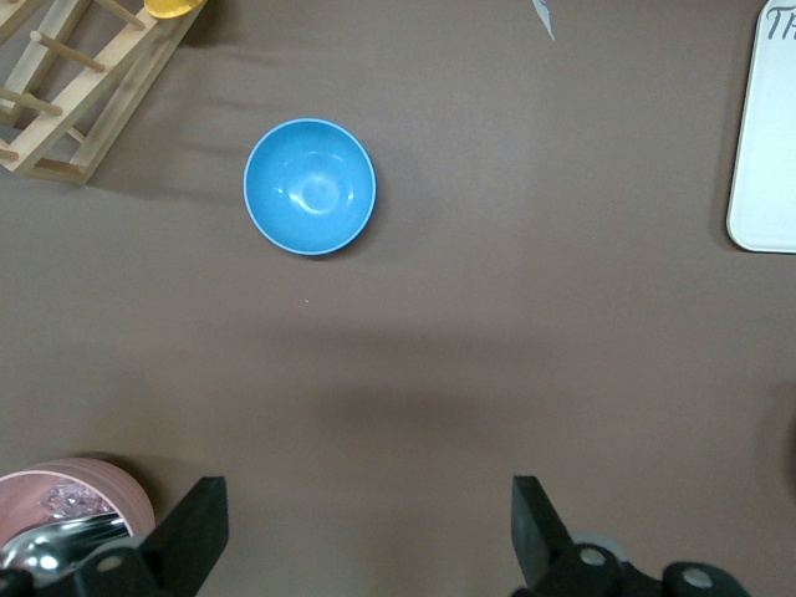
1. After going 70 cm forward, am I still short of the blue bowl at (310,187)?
nope
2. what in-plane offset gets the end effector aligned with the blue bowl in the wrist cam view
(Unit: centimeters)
9.1 left / 15.7 up
